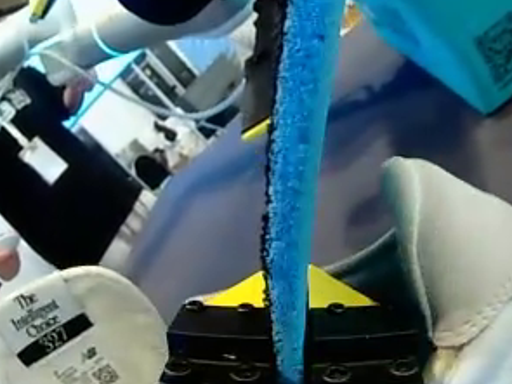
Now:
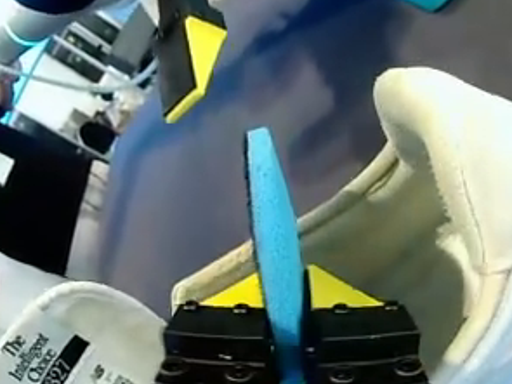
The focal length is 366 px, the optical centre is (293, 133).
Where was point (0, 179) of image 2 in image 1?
[49, 178]
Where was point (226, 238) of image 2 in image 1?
hidden
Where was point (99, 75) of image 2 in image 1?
[167, 114]
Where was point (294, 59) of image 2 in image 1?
[353, 139]
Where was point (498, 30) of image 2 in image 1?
out of view
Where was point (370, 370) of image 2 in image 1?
on the gripper
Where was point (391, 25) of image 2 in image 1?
[447, 122]
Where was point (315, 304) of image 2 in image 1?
on the gripper
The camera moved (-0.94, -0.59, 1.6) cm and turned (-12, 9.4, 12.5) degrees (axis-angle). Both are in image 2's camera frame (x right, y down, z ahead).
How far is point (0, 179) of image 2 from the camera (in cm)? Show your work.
In image 1: (49, 178)
Lens distortion: too large to triangulate
Depth ≈ 72.5 cm
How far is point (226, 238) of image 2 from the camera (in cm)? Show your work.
In image 1: hidden, so can't triangulate
Depth ≈ 31.3 cm
